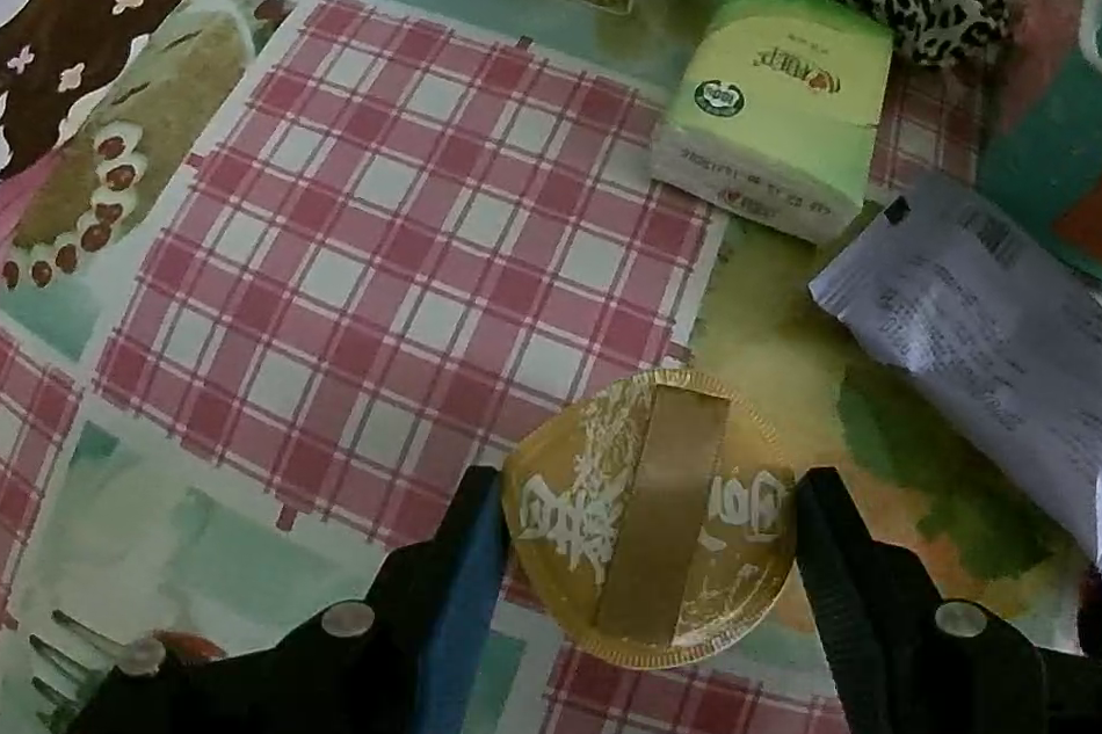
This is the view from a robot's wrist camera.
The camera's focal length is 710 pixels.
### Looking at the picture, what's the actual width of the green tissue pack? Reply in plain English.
About 4.5 cm across.

